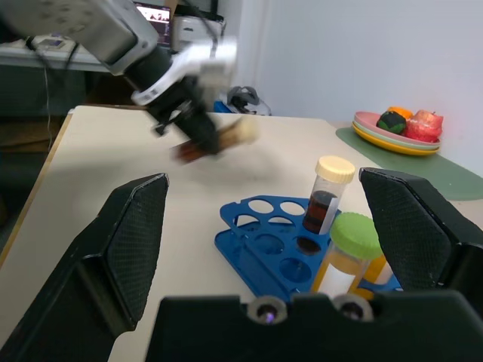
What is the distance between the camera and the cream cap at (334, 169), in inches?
10.2 inches.
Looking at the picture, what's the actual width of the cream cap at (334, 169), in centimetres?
3.2 centimetres.
